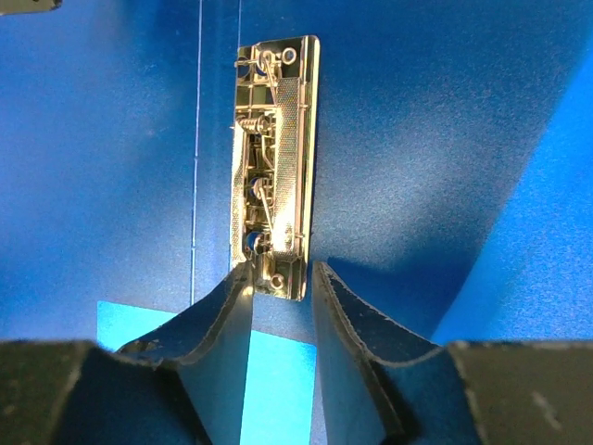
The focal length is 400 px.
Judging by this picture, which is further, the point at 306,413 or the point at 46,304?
the point at 46,304

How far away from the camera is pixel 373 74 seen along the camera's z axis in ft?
0.473

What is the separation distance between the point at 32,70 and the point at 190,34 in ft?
0.315

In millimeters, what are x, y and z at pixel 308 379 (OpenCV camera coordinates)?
(5, 65, 164)

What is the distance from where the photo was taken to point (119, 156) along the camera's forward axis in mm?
186

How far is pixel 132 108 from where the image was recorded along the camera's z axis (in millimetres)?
182

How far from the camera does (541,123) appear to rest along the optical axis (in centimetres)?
12.8

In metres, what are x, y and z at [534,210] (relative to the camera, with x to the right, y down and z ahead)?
(0.077, -0.004, 0.131)

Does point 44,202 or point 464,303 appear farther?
point 44,202

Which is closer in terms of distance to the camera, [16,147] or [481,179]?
[481,179]

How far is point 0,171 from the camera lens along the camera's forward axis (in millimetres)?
216

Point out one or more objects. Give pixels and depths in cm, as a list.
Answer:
- metal clip (273, 138): 15.4 cm

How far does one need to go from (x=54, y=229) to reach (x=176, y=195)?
0.264 ft

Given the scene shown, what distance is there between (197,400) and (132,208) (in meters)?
0.149

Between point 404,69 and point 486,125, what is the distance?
34 mm

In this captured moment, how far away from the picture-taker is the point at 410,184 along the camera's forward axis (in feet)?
0.471

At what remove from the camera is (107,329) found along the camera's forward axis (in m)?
0.200

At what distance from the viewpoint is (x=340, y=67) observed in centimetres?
14.8
